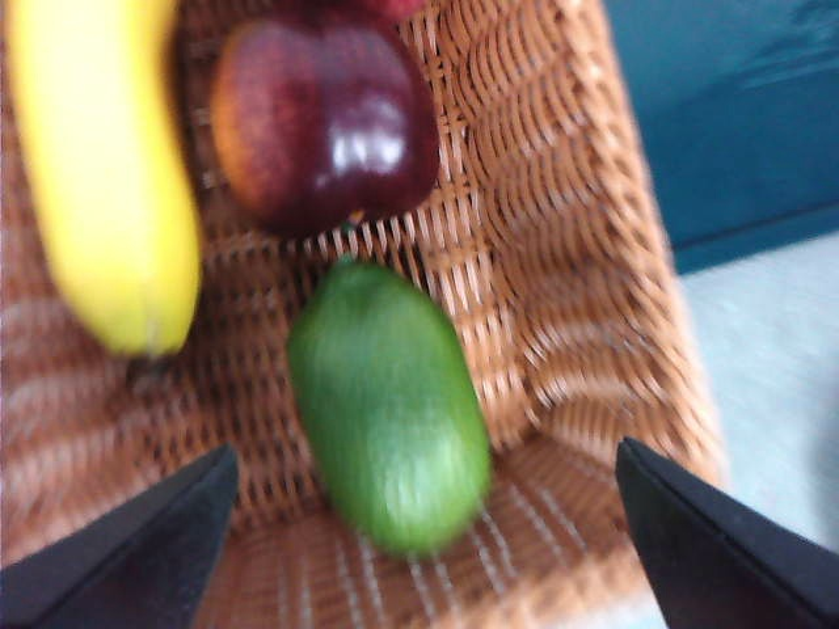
The dark purple fruit sideways from the fingers: how far? (in m) Answer: The side offset from the fingertips to the dark purple fruit works out to 0.027 m left.
How far is it, along the gripper's heading, from the fingertips to the wicker basket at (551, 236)? (in m) Answer: Depth-wise, along the approach, the wicker basket lies in front of the fingers by 0.083 m.
Is my hand nearer to the avocado or to the yellow banana? Answer: Checking the avocado against the yellow banana, the one nearer my gripper is the avocado.
Distance the end effector must still advance to come level with the dark purple fruit? (in m) Answer: For the fingertips to be even with the dark purple fruit, the arm must advance 0.058 m.
how much to move the arm left or right and up or down so it lines up with the wicker basket
(in m) Answer: You point straight at the wicker basket after moving 0.038 m right and 0.028 m up.
Determine, in the wrist camera frame, whether the TCP must shift up or down to point straight at the dark purple fruit. Answer: In the gripper's camera frame, the direction toward the dark purple fruit is up.
